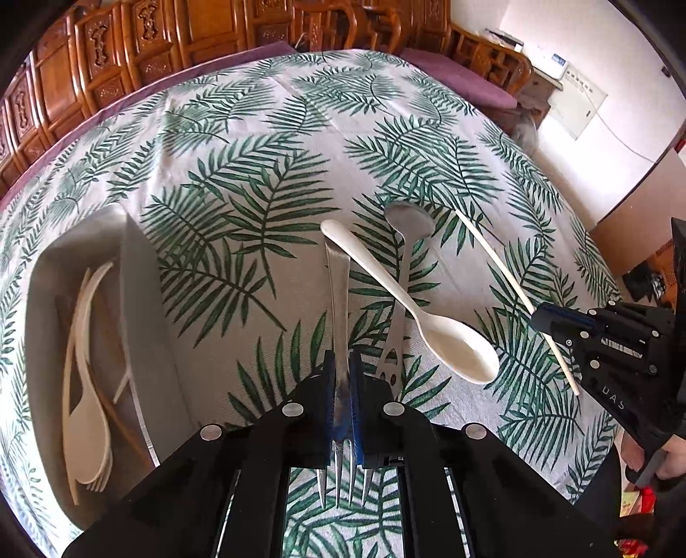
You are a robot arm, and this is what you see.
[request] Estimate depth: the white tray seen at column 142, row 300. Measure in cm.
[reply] The depth is 12.1cm.
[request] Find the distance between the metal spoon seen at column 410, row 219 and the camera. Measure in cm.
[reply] About 20.3cm from the camera.
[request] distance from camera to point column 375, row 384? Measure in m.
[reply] Estimated at 0.095m.
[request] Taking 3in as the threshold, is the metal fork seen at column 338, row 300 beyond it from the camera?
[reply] Yes.
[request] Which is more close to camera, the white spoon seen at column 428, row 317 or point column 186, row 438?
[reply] It's point column 186, row 438.
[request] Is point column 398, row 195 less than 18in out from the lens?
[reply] Yes.
